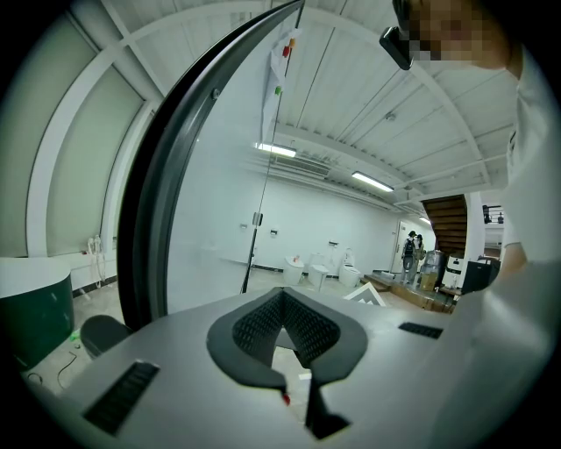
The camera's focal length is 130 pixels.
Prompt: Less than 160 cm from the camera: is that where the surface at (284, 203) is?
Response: no

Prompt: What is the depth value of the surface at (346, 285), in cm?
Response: 322.2 cm

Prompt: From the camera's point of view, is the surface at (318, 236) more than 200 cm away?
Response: yes

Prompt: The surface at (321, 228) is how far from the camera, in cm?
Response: 358.8 cm

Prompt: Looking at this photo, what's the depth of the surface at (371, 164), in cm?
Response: 220.8 cm

